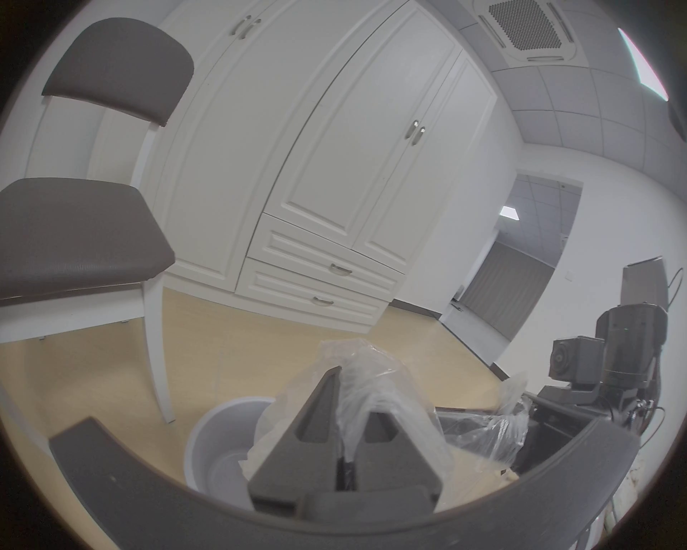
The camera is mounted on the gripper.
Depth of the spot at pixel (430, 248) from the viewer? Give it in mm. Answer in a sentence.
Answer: Along the camera's viewing axis, the spot at pixel (430, 248) is 1734 millimeters out.
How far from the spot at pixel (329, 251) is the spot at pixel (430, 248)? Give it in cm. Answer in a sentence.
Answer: The 3D distance between the spot at pixel (430, 248) and the spot at pixel (329, 251) comes to 134.0 centimeters.
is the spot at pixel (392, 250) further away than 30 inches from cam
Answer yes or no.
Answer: Yes
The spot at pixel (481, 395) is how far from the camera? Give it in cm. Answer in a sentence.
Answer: The camera sees the spot at pixel (481, 395) at a depth of 101.2 centimeters.
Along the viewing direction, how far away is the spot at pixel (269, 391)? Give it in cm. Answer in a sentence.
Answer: Looking through the camera, the spot at pixel (269, 391) is about 50.4 centimeters away.
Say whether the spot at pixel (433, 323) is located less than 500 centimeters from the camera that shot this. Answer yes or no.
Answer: Yes
